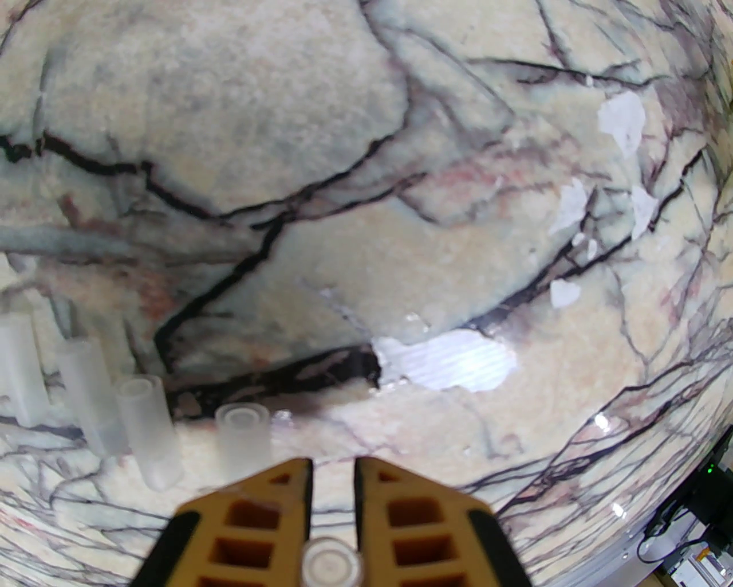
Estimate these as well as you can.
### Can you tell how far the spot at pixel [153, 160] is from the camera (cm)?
8.7 cm.

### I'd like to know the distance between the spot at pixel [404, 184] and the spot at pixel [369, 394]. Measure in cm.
6.1 cm.

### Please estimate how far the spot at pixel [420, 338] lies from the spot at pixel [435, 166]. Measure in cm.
4.9 cm.

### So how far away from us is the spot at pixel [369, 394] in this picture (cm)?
11.1 cm.

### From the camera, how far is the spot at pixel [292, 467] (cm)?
8.0 cm.

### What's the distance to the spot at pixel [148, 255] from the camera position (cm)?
9.3 cm.

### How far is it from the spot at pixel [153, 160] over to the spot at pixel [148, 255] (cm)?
2.5 cm.

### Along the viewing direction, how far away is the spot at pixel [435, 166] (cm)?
9.7 cm.

